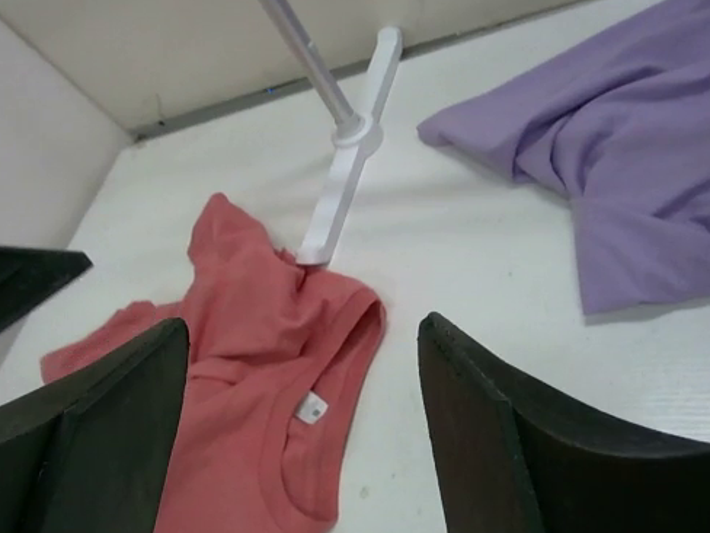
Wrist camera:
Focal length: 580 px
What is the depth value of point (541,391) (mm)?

96

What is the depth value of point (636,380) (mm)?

397

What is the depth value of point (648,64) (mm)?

517

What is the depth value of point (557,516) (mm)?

64

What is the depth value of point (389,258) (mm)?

564

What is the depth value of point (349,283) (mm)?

533

